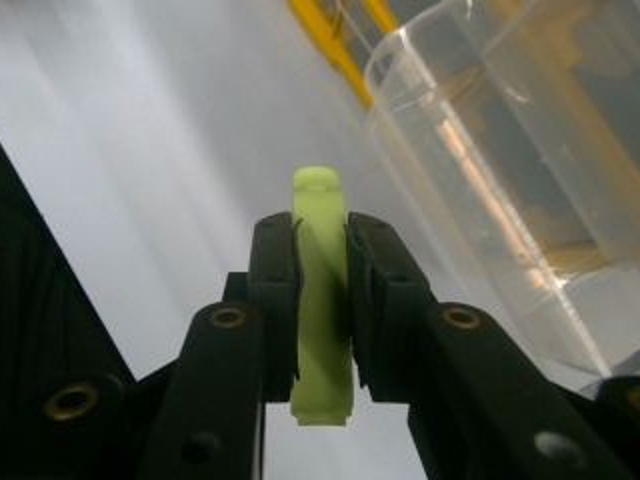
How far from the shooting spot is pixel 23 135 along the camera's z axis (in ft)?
1.281

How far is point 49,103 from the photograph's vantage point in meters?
0.396

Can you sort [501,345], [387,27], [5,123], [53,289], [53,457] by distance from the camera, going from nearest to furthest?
[53,457] → [501,345] → [387,27] → [5,123] → [53,289]

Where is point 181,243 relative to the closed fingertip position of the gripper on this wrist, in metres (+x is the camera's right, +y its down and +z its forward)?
(-0.130, -0.004, 0.286)

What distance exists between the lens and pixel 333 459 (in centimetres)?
39.6

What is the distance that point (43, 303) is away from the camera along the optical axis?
1.436ft

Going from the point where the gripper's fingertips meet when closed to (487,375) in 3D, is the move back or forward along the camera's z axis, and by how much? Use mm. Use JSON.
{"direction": "back", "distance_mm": 52}

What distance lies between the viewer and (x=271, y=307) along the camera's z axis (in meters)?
0.077

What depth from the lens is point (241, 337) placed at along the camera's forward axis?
0.219ft

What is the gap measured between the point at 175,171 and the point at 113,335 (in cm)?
16.3

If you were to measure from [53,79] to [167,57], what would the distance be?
112 mm

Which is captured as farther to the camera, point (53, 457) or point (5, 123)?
point (5, 123)

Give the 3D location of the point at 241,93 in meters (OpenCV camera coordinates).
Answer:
(-0.077, -0.143, 0.418)

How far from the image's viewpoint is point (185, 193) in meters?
0.403

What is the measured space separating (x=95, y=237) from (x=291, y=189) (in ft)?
0.621

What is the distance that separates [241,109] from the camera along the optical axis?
16.40 inches

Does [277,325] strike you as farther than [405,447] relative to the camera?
No

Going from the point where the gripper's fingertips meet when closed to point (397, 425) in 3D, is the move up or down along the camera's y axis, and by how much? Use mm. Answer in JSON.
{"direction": "down", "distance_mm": 163}

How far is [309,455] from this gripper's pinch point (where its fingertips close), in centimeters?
33.9

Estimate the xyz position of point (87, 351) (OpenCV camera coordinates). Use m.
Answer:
(-0.242, 0.115, 0.432)

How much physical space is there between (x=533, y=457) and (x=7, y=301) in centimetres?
51.2

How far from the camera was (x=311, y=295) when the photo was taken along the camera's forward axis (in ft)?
0.309

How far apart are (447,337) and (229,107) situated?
391 millimetres

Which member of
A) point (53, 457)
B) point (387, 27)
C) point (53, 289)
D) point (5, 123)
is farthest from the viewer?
point (53, 289)

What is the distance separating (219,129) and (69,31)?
178mm

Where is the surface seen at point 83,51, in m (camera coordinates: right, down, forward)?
(-0.231, -0.185, 0.404)

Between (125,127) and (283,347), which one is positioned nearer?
(283,347)
